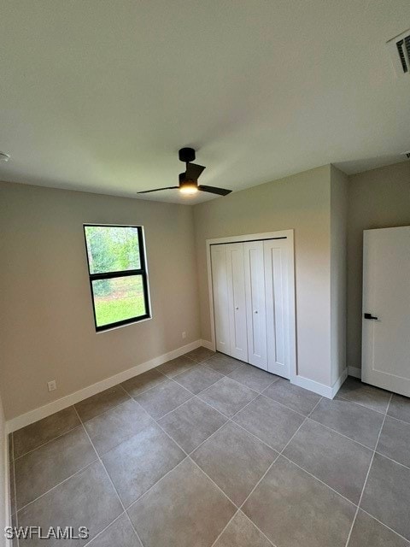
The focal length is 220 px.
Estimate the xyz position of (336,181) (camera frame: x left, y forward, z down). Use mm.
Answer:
(-1448, 2410, -1014)

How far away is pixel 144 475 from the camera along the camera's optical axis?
1.75 m

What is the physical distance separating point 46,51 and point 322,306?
2841 mm

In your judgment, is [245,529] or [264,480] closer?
[245,529]

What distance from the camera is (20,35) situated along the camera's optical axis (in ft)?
2.74

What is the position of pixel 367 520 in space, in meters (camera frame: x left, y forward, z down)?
(-1.03, 1.38, 1.56)

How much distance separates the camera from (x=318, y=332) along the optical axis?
100 inches

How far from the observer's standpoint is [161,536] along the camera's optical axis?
4.48 ft

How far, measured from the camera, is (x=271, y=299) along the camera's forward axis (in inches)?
117

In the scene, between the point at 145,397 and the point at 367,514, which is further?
the point at 145,397

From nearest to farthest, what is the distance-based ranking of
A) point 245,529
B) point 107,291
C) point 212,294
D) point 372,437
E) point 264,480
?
1. point 245,529
2. point 264,480
3. point 372,437
4. point 107,291
5. point 212,294

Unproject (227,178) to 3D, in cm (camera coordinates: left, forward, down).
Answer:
(-27, 258, -112)

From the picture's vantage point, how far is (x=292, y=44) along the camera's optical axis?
943mm

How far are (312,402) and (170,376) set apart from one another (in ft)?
6.08

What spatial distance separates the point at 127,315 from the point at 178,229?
1.61 m

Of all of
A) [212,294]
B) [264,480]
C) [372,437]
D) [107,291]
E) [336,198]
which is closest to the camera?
[264,480]

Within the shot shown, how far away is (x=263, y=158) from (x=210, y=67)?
3.87 ft

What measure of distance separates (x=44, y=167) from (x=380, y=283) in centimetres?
366

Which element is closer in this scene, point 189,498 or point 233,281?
point 189,498

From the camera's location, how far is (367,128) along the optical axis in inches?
64.9

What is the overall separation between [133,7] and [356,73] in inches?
42.8

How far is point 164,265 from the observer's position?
357 centimetres

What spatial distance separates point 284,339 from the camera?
9.48 ft
